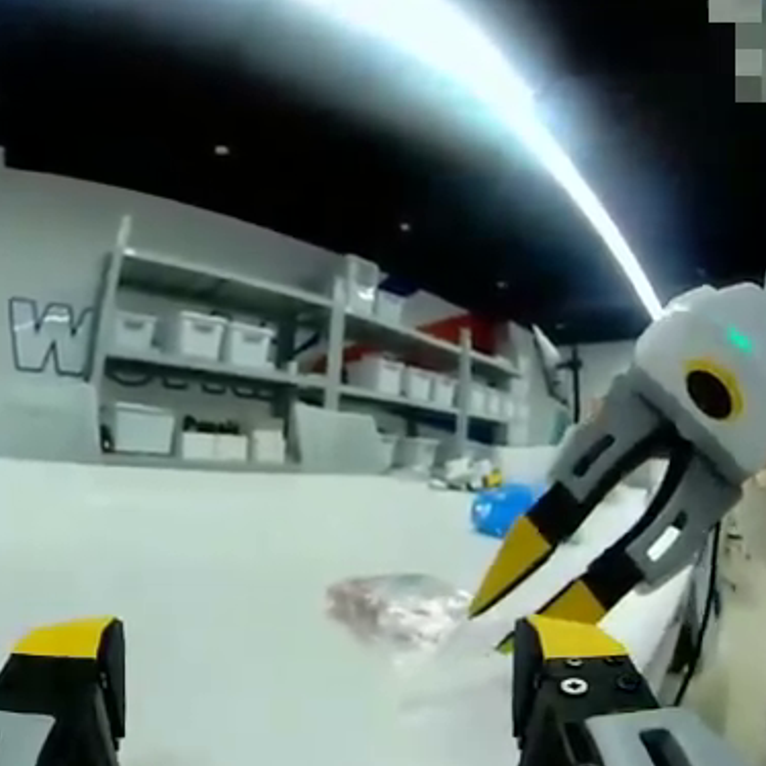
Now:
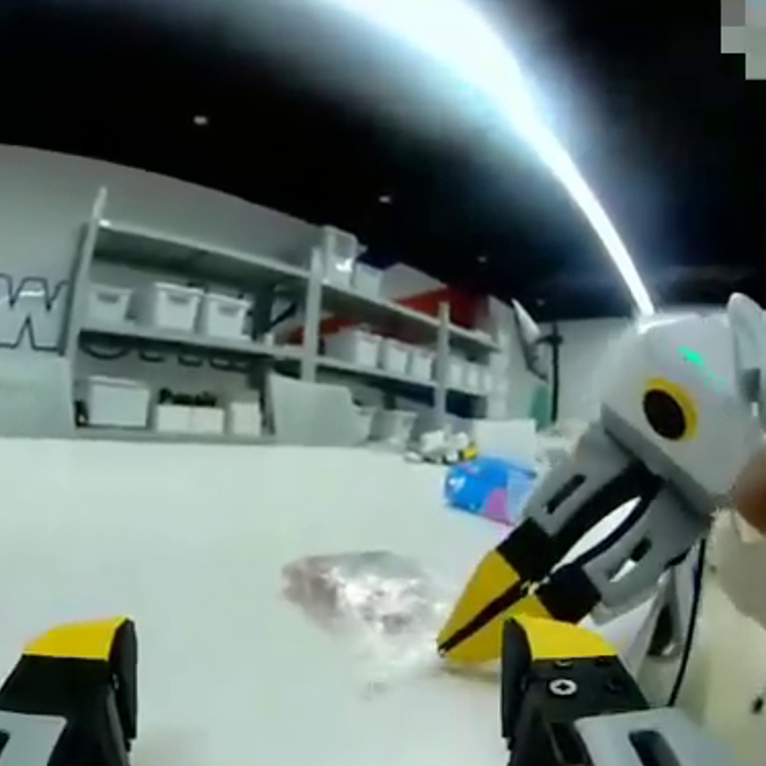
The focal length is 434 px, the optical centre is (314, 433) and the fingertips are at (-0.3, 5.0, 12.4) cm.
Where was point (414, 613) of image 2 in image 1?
[448, 632]
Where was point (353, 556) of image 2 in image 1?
[389, 578]
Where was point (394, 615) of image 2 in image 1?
[430, 633]
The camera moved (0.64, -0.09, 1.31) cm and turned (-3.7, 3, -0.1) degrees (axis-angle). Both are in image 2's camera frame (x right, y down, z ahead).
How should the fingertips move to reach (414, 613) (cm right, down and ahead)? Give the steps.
In image 1: (448, 632)
Lens distortion: too large to triangulate
Estimated depth ~ 20.5 cm
Right of the camera ~ 5.2 cm
Down from the camera ~ 9.3 cm
Offset = (right, down, depth) - fingertips = (5.2, 9.3, 20.5) - (-0.3, 5.0, 12.4) = (5.5, 4.3, 8.1) cm
Would the fingertips close on that exact spot? no
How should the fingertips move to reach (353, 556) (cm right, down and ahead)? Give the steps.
In image 1: (389, 578)
Lens distortion: too large to triangulate
Estimated depth ~ 25.8 cm
Right of the camera ~ 2.4 cm
Down from the camera ~ 7.5 cm
Offset = (right, down, depth) - fingertips = (2.4, 7.5, 25.8) - (-0.3, 5.0, 12.4) = (2.7, 2.5, 13.4) cm
Would the fingertips close on that exact spot? no
